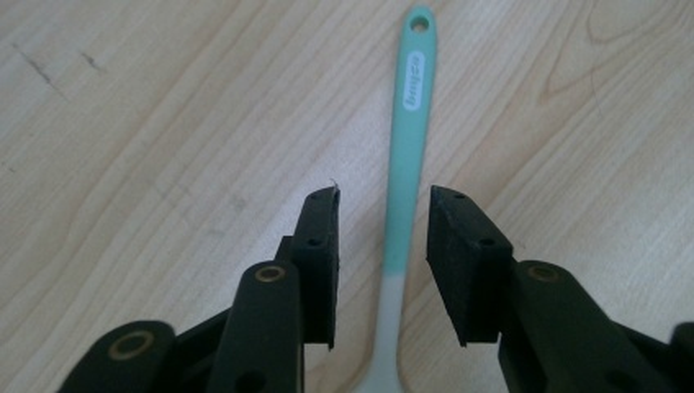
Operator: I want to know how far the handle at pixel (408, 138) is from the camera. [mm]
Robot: 143 millimeters
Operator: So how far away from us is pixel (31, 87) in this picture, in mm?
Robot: 169 millimeters
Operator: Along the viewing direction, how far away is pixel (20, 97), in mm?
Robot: 169 millimeters
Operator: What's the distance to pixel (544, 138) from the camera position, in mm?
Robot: 141 millimeters
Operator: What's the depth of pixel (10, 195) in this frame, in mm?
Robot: 166 millimeters
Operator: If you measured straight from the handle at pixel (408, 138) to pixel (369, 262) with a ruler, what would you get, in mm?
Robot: 53 millimeters
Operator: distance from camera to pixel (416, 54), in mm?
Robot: 145 millimeters
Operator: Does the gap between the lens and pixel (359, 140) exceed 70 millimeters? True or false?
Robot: true
